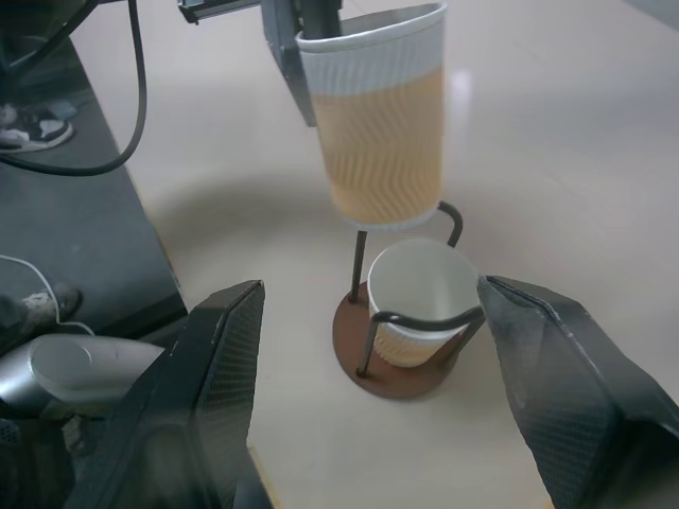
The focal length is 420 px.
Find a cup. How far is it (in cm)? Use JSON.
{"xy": [373, 76], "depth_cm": 16.2}
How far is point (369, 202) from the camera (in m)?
0.206
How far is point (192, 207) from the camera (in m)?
0.407
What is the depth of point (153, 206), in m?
0.406
